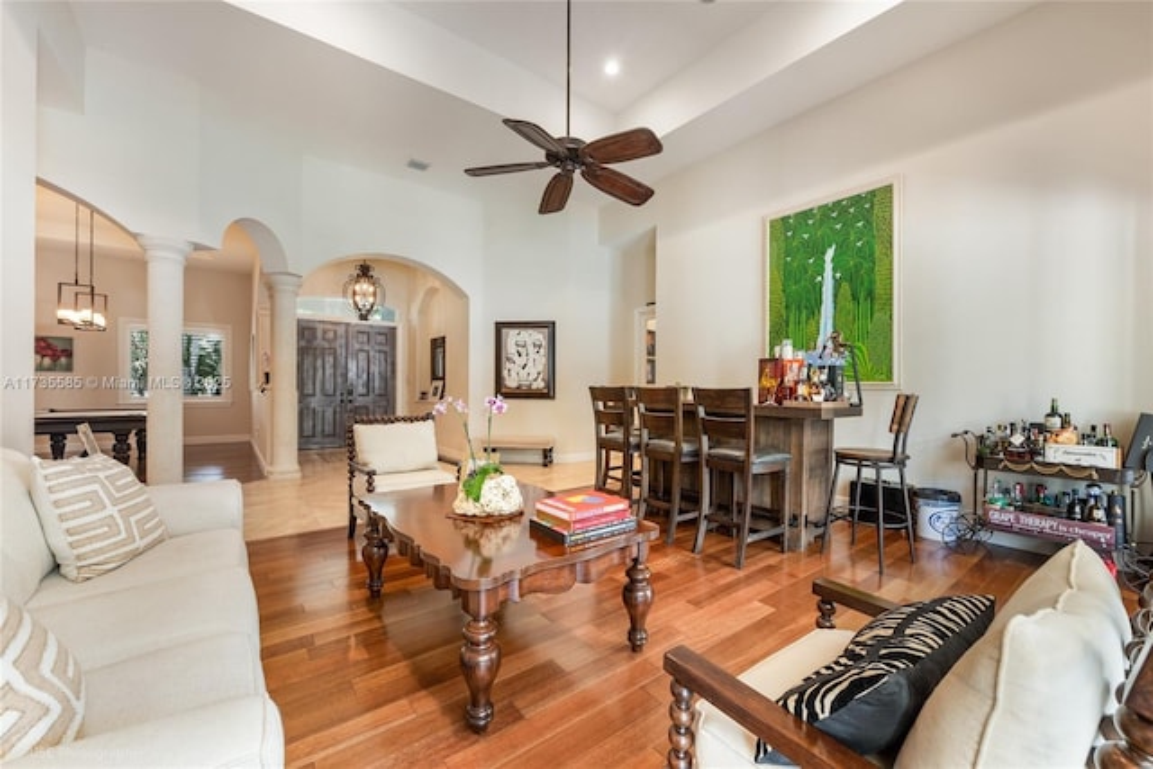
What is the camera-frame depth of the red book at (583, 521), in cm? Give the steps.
Edge pixels: (533, 521), (631, 520)
Physical size across the view ≈ 38.0 cm
Size in pixels = √((631 − 533)² + (521 − 520)²) = 98 px
Focal length ≈ 490 px
Distance from the camera = focal length × physical size ÷ size in pixels = 490 × 38.0 ÷ 98 = 190.0 cm
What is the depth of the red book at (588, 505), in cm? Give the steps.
Edge pixels: (541, 512), (625, 498)
Physical size across the view ≈ 33.9 cm
Size in pixels = √((625 − 541)² + (512 − 498)²) = 85 px
Distance from the camera = focal length × physical size ÷ size in pixels = 490 × 33.9 ÷ 85 = 195.4 cm
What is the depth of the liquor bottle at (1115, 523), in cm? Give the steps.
Edge pixels: (1114, 490), (1117, 549)
Physical size across the view ≈ 33.4 cm
Size in pixels = √((1117 − 1114)² + (549 − 490)²) = 59 px
Distance from the camera = focal length × physical size ÷ size in pixels = 490 × 33.4 ÷ 59 = 277.4 cm
